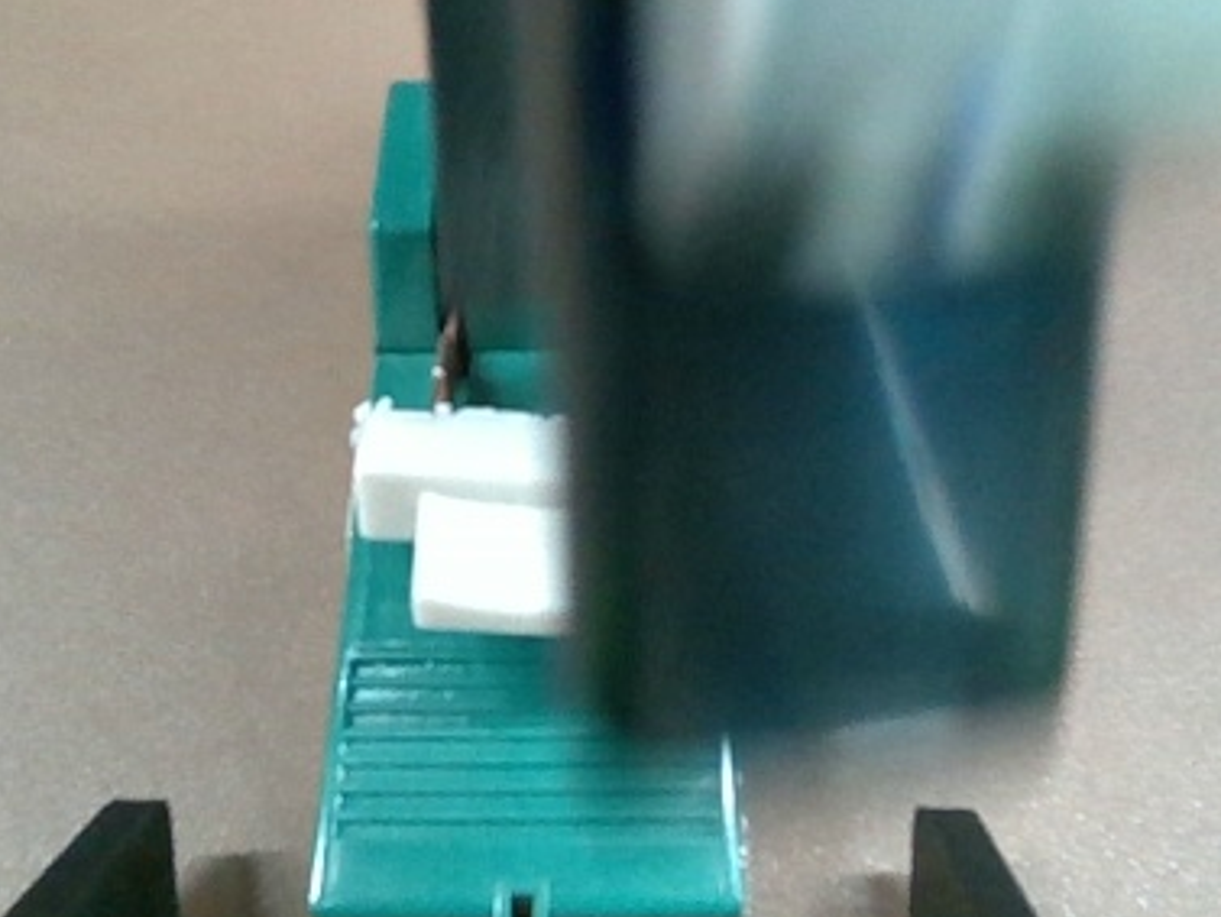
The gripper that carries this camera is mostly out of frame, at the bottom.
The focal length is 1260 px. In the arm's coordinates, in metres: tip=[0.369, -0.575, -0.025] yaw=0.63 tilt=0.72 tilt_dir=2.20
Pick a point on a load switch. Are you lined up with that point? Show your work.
Load switch: pixel (529, 737)
Going straight down, the gripper lands at: (540, 884)
Offset right in the picture ≈ 0.002 m
Offset up in the picture ≈ 0.003 m
Picture right, in the arm's axes = (cos(yaw), sin(yaw)) = (cos(0.63), sin(0.63)) = (0.808, 0.589)
Picture up, in the arm's axes = (-sin(yaw), cos(yaw)) = (-0.589, 0.808)
Move = offset right × picture right + offset up × picture up = 0.002 × (0.808, 0.589) + 0.003 × (-0.589, 0.808) = (0.000, 0.004) m
New position = tip + move = (0.369, -0.575) + (0.000, 0.004) = (0.369, -0.571) m
Length of the move = √(0.000² + 0.004²) = 0.004 m
Lined up (within 0.02 m)? 0.004 < 0.02, so yes
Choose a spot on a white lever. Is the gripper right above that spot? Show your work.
White lever: pixel (464, 523)
Going straight down, the gripper lands at: (540, 884)
Offset right in the picture ≈ -0.005 m
Offset up in the picture ≈ 0.021 m
Picture right, in the arm's axes = (cos(yaw), sin(yaw)) = (cos(0.63), sin(0.63)) = (0.808, 0.589)
Picture up, in the arm's axes = (-sin(yaw), cos(yaw)) = (-0.589, 0.808)
Move = offset right × picture right + offset up × picture up = -0.005 × (0.808, 0.589) + 0.021 × (-0.589, 0.808) = (-0.016, 0.014) m
New position = tip + move = (0.369, -0.575) + (-0.016, 0.014) = (0.353, -0.561) m
Length of the move = √((-0.016)² + 0.014²) = 0.021 m
Lined up (within 0.02 m)? 0.021 ≥ 0.02, so no
